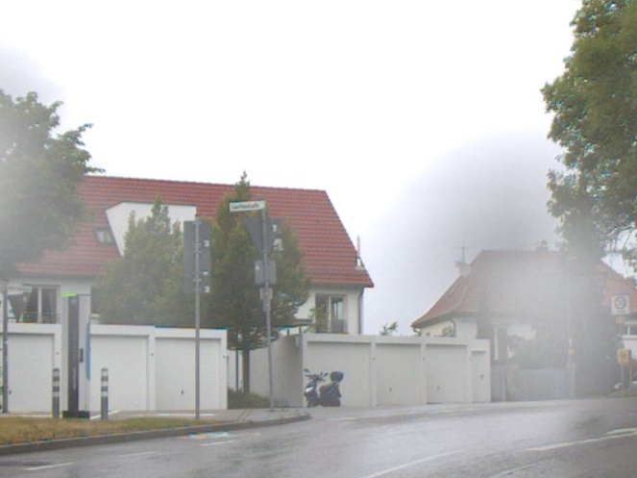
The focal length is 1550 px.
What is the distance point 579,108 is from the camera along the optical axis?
47564 mm

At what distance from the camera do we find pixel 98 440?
816 inches

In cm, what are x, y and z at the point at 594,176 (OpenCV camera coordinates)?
(875, -188, 4930)

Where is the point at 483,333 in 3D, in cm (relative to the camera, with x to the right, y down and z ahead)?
(804, 437, 7526)

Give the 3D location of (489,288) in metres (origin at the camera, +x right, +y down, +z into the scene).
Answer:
(8.36, 2.27, 75.64)

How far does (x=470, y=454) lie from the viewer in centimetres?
1737

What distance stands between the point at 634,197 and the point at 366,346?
12.9 meters

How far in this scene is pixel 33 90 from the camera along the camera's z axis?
22500mm

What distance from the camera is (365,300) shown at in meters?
71.6

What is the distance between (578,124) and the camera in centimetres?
4765

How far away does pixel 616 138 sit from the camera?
1802 inches

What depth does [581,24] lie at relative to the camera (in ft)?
149

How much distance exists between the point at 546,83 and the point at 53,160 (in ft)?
93.7

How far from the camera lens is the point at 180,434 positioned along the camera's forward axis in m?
21.8

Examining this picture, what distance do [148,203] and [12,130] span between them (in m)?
45.7
